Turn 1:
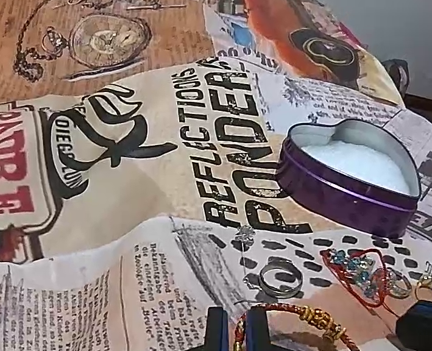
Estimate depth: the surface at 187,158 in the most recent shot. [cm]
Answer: 24.2 cm
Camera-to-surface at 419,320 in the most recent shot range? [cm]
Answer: 13.3 cm
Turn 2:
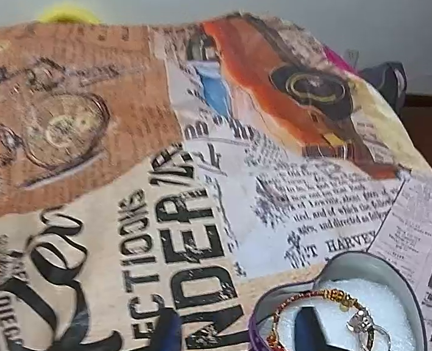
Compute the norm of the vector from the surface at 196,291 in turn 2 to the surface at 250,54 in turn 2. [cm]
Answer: 55.7 cm
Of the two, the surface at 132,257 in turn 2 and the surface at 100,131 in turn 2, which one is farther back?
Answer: the surface at 100,131 in turn 2
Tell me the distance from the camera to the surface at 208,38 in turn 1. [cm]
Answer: 52.6 cm
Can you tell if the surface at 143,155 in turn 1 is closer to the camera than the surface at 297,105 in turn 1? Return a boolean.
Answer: true
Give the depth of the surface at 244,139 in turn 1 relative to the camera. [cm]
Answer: 29.4 cm
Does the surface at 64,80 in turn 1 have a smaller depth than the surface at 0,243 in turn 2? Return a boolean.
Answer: false
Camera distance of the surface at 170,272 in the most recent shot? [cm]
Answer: 23.6 cm
